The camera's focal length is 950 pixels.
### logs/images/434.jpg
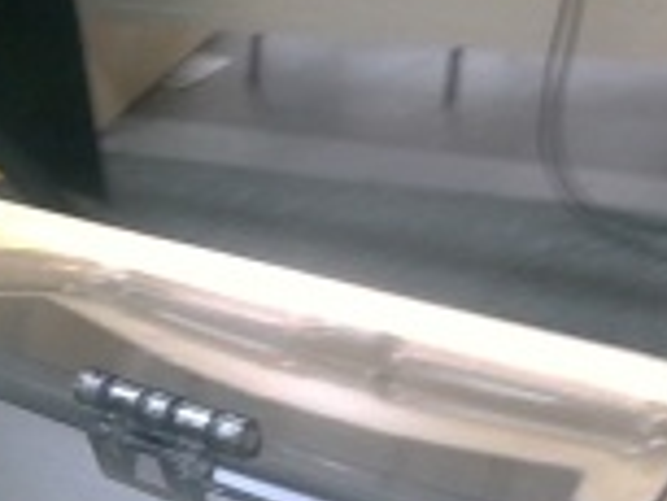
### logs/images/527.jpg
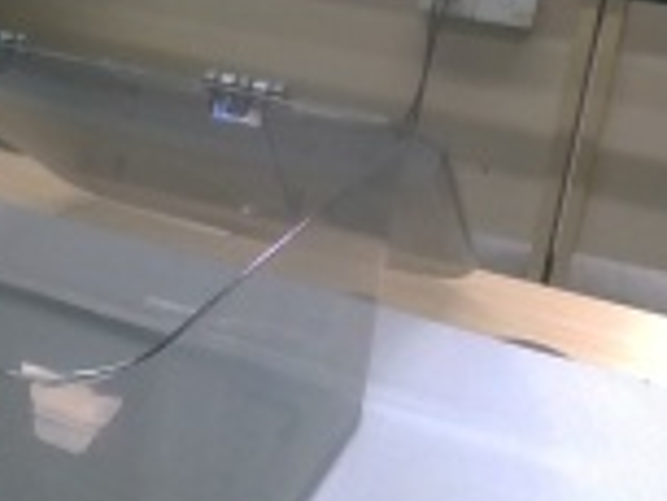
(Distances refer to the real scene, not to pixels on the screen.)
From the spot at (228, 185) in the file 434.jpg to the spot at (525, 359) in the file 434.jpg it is 55 inches.
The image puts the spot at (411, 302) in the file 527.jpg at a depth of 17 inches.
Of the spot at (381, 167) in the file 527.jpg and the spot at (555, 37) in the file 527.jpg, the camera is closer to the spot at (381, 167) in the file 527.jpg.
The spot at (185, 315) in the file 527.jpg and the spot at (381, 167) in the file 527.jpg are 5 inches apart.
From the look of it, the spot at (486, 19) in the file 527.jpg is 55 inches from the camera.
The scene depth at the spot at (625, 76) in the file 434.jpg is 69 inches.
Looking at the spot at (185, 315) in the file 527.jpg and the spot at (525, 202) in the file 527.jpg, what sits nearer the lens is the spot at (185, 315) in the file 527.jpg.
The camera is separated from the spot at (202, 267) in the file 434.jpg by 14 inches.
